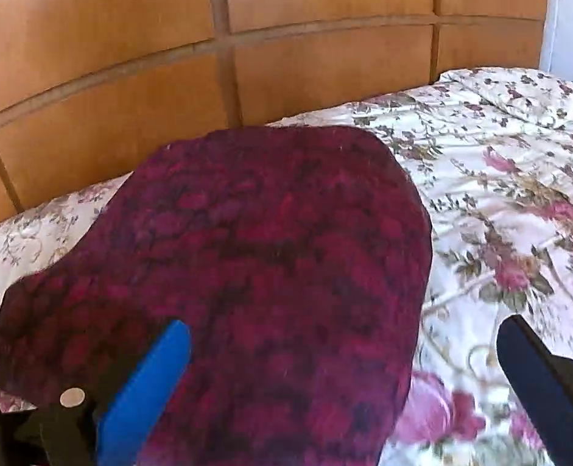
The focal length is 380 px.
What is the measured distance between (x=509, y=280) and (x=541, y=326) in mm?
50

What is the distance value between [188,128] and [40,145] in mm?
235

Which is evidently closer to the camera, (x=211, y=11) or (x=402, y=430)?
(x=402, y=430)

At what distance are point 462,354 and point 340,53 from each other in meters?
0.50

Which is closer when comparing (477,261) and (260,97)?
(477,261)

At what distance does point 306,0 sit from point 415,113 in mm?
237

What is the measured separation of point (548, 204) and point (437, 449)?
288mm

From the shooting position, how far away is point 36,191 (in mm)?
489

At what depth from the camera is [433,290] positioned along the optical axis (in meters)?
0.26

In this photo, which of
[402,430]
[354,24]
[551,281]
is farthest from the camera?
[354,24]

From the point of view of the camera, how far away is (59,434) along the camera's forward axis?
0.189 ft

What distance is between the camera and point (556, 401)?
0.205ft

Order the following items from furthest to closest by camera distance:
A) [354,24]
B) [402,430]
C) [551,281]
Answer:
[354,24]
[551,281]
[402,430]

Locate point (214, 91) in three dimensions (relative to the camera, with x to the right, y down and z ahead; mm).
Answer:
(-111, -206, 519)

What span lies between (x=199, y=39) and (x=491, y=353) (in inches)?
19.82

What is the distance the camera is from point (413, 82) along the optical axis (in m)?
0.62

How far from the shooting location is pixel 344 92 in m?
0.59

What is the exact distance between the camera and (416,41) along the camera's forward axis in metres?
0.57

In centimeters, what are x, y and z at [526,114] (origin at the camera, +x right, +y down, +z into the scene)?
(37.0, -18.5, 47.8)

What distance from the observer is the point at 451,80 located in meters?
0.61

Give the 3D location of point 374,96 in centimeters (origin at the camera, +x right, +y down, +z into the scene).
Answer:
(15.1, -24.0, 61.7)

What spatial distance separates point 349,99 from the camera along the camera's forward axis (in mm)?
605

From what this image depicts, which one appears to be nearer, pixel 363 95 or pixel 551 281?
pixel 551 281
